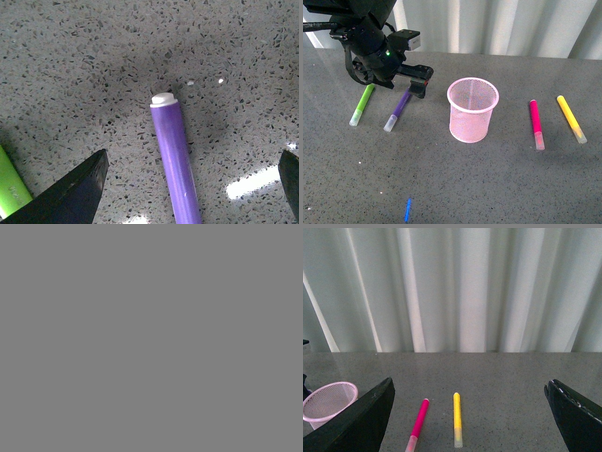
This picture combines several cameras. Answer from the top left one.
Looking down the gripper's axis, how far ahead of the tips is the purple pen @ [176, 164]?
Around 0.4in.
